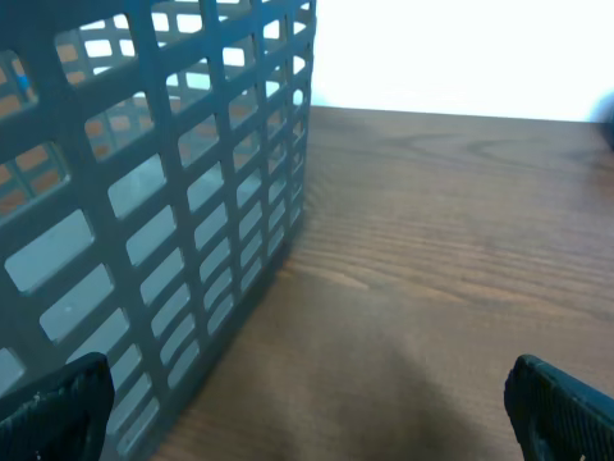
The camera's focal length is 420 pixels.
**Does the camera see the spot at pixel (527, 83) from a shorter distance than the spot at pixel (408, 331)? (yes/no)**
no

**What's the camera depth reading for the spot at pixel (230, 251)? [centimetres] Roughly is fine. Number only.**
23

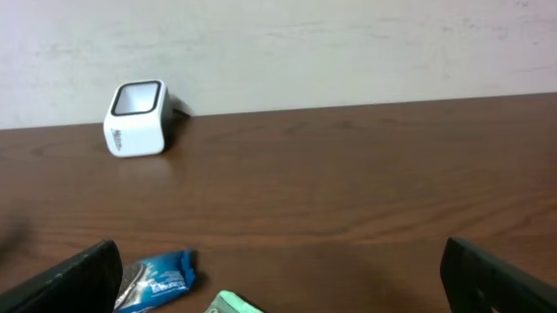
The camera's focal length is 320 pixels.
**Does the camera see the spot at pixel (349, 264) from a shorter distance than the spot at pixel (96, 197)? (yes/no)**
yes

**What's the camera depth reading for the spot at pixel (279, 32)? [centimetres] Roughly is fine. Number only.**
55

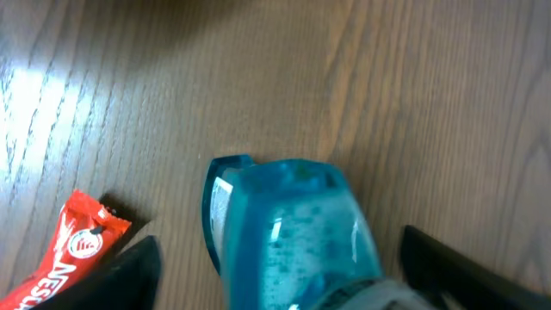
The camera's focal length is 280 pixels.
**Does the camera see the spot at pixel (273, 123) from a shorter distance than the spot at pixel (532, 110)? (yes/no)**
yes

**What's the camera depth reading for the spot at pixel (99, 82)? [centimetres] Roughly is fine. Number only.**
16

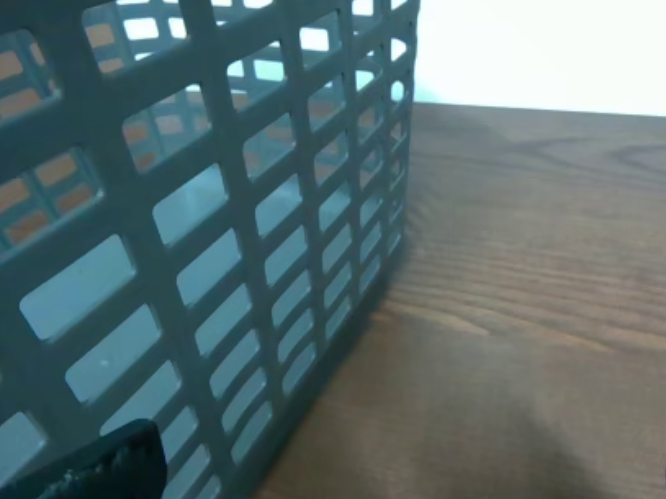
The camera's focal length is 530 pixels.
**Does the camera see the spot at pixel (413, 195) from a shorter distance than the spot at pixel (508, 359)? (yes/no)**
no

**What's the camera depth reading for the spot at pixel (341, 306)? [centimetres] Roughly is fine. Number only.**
27

